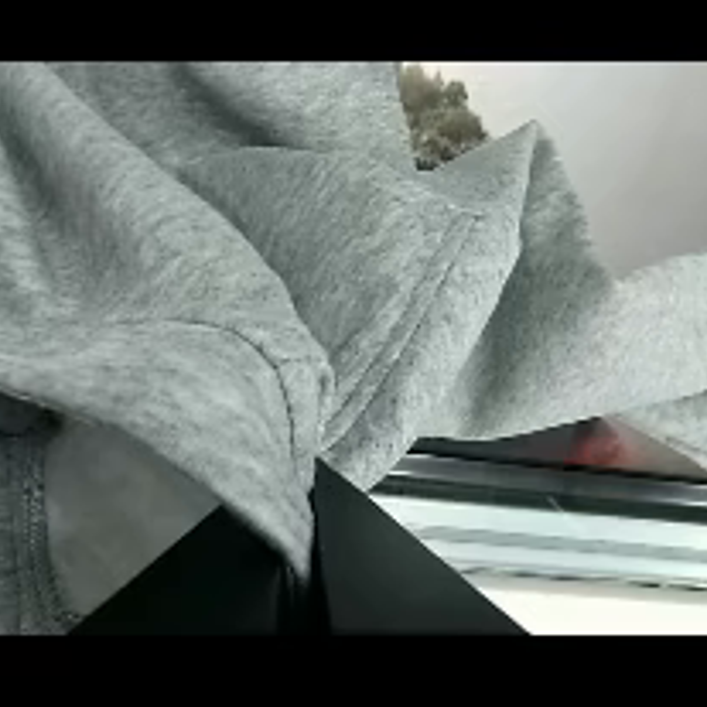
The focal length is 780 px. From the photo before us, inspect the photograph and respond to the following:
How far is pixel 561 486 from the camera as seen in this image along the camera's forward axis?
0.401m

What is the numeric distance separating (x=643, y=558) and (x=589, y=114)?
0.227 metres

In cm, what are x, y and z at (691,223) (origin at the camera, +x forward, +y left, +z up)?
(38.6, -15.8, 6.1)

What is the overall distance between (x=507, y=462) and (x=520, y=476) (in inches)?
0.42

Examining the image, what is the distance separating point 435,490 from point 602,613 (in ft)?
0.400

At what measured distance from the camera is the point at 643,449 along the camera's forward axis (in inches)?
15.89

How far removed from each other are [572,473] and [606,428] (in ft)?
0.091

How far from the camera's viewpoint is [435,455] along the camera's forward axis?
385 millimetres

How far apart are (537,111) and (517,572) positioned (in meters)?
0.227

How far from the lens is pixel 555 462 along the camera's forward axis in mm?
398

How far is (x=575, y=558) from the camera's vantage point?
0.414 metres

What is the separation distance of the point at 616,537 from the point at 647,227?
15.8 cm

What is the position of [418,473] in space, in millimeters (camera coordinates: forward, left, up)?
(385, -32, -59)

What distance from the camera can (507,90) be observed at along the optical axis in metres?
0.353

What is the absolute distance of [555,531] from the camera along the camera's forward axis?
1.337ft

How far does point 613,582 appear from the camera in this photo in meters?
0.422

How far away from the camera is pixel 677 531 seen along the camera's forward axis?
420 mm

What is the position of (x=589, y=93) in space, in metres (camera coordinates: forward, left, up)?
(0.361, -0.103, 0.114)
